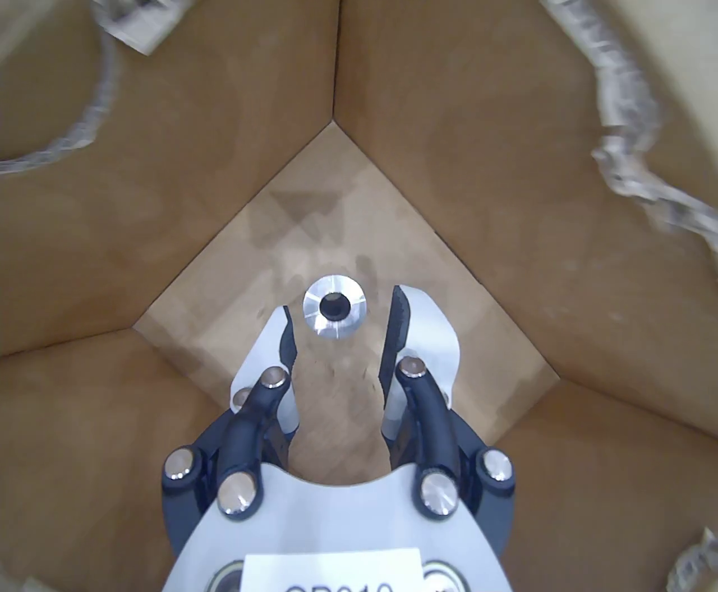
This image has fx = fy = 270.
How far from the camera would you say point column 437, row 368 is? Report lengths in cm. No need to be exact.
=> 8 centimetres
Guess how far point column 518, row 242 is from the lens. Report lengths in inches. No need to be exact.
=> 6 inches
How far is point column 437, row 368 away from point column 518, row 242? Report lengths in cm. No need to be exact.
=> 10 centimetres
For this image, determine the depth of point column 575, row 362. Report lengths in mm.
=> 191 millimetres
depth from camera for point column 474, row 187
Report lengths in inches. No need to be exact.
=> 6 inches
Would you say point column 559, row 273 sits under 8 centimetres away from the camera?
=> nope
